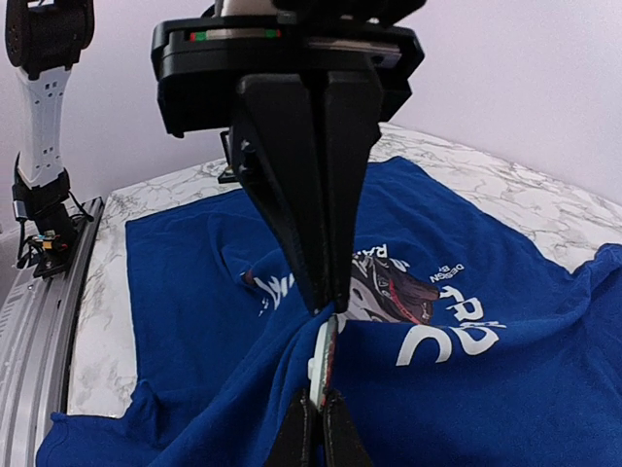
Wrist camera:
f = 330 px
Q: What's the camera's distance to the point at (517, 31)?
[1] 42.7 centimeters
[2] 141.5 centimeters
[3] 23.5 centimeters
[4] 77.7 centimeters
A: [1]
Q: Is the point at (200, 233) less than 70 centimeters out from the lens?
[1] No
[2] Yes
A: [2]
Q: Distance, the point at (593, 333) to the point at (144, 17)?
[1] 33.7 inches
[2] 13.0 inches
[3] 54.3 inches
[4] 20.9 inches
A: [1]
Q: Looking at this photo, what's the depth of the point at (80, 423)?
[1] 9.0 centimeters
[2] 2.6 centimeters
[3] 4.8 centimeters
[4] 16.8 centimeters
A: [4]
